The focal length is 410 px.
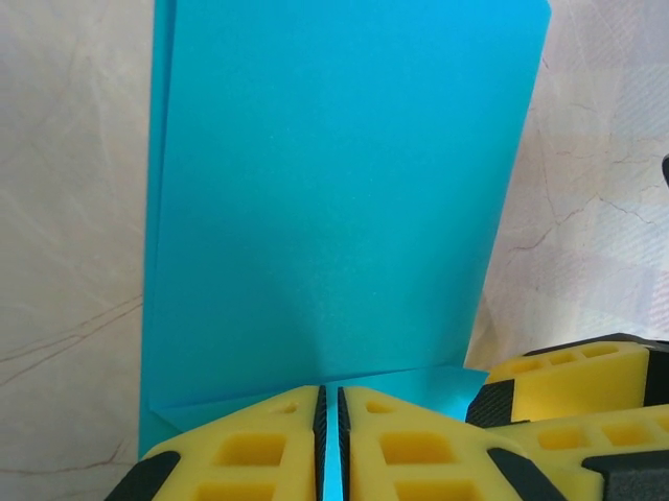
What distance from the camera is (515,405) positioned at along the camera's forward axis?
0.132m

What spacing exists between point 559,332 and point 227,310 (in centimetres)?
16.7

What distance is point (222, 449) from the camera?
67mm

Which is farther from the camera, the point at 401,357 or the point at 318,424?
the point at 401,357

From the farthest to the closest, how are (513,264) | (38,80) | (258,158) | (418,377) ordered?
(513,264), (418,377), (258,158), (38,80)

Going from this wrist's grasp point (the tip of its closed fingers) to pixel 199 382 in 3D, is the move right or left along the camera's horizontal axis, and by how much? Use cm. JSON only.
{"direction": "left", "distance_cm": 2.6}

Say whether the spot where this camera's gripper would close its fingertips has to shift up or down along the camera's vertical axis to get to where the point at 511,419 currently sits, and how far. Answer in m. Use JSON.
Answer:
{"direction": "down", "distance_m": 0.019}

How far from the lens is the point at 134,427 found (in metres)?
0.073

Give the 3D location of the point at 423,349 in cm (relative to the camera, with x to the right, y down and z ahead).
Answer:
(2.8, 2.9, 12.1)

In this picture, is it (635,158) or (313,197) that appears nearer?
(313,197)

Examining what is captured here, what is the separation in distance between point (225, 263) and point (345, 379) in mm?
47

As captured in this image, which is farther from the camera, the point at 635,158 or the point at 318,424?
the point at 635,158

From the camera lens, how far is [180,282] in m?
0.072

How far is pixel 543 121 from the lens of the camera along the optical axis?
0.134 meters

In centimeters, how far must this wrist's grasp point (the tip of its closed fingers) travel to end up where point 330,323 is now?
1.9

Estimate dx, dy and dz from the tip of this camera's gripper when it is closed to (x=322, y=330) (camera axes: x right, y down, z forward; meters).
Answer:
(-0.002, -0.017, 0.002)

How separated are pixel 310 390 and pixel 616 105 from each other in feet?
0.561

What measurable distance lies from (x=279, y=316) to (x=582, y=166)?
14.1 centimetres

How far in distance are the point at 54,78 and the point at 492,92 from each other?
0.335ft

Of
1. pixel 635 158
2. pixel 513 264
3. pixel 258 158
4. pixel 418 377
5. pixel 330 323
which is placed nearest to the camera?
pixel 258 158

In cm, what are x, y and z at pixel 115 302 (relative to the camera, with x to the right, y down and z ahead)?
(-3.4, 0.8, 6.6)

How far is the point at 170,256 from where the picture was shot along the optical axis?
70 mm

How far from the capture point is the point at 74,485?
69 millimetres

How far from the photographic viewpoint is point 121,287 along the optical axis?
0.066m

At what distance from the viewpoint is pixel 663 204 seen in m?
0.239

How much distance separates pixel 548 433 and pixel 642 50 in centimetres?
16.6

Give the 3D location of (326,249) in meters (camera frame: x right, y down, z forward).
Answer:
(0.000, 0.000, 0.090)
